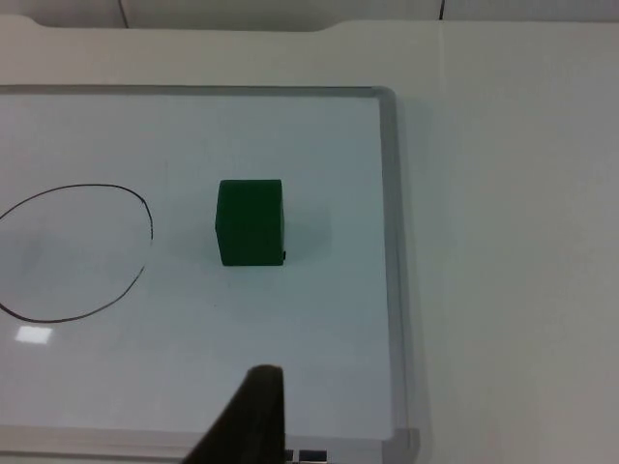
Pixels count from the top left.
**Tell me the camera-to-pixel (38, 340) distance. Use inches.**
It's roughly 17.1 inches from the lens.

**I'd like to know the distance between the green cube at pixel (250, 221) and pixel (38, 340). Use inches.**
Approximately 7.0 inches.

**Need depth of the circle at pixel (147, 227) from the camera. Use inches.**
Depth: 19.7 inches.

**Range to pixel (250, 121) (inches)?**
About 22.9 inches from the camera.

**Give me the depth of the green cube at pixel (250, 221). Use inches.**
Its depth is about 16.9 inches.

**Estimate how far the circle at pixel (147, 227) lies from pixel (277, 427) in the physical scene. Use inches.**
Straight line: 16.6 inches.

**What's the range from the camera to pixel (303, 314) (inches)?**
17.3 inches.

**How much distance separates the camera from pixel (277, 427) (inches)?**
4.0 inches.

